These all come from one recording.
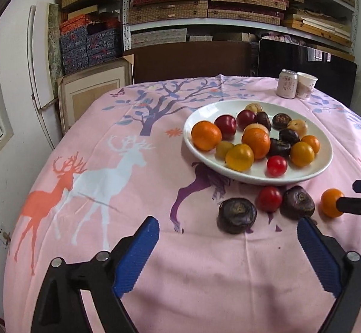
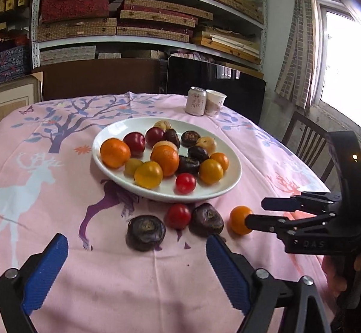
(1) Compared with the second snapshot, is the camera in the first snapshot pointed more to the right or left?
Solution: Left
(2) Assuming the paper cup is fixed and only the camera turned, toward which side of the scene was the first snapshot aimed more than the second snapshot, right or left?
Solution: Left
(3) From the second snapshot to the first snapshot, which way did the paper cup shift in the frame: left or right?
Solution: Right
